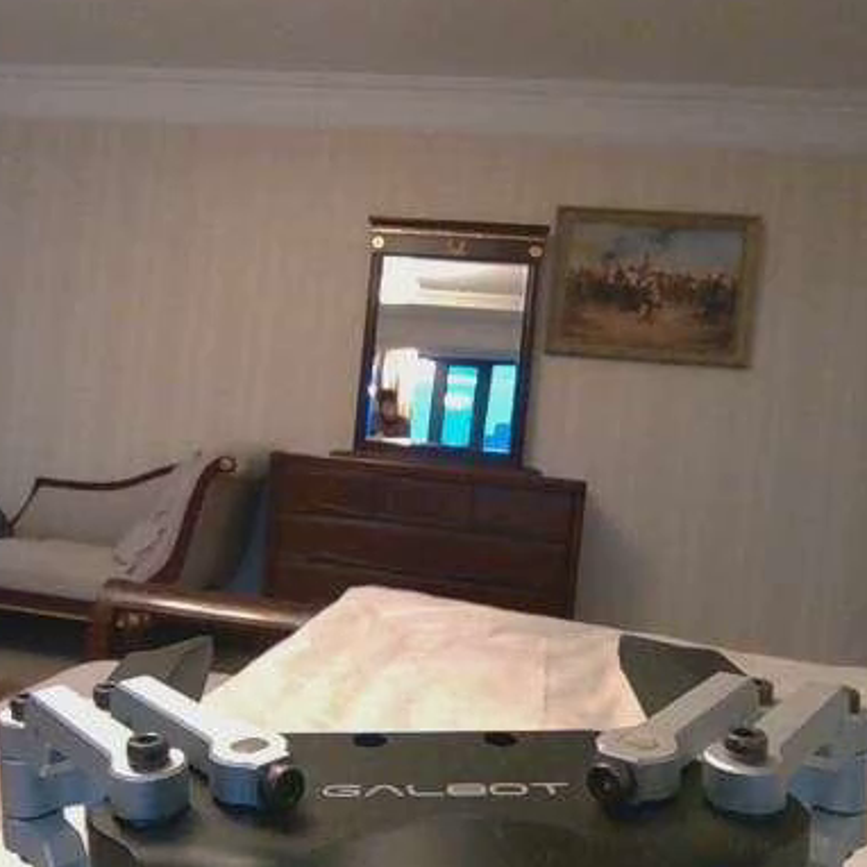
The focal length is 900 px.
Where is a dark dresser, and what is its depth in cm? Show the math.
Pixel: (473, 534)
Endpoints: (268, 526), (577, 543)
Apparent span = √((577 - 268)² + (543 - 526)²) = 309 px
Physical span ≈ 110.8 cm
Depth = focal length · physical span / apparent span = 900 · 110.8 / 309 = 322.7 cm
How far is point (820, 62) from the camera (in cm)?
324.3
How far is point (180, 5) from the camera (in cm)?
327.8
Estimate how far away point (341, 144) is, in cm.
379.2
